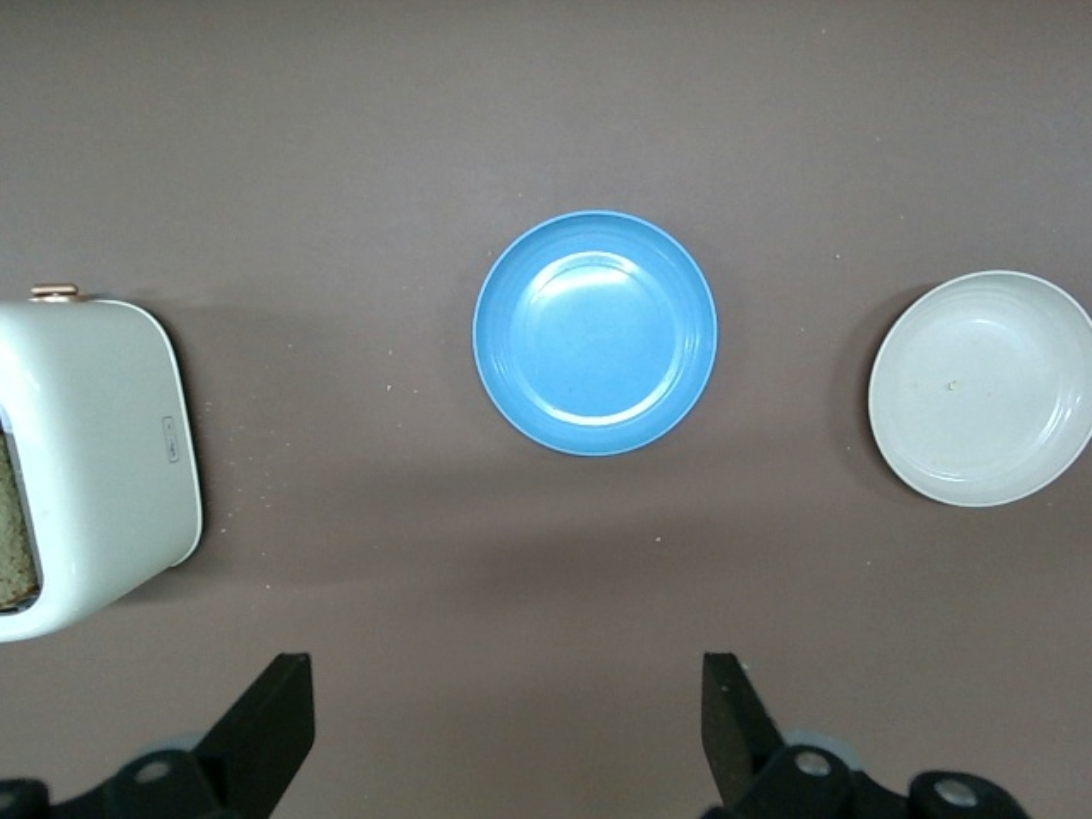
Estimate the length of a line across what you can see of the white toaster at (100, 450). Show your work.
Physical size: about 22.8 cm
Edges: (100, 301), (100, 606)
Size in pixels = 606 - 301 = 305 px
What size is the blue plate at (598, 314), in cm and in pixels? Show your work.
Physical size: about 19.9 cm
Edges: (594, 212), (594, 454)
Size in pixels = 454 - 212 = 242 px
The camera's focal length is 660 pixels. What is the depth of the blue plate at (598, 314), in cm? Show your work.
Distance from the camera = focal length * physical size / size in pixels = 660 * 19.9 / 242 = 54.3 cm
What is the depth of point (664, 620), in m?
0.600
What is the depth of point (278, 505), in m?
0.585
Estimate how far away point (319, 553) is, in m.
0.591
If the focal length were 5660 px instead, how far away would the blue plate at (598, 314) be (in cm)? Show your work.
Distance from the camera = focal length * physical size / size in pixels = 5660 * 19.9 / 242 = 465.4 cm
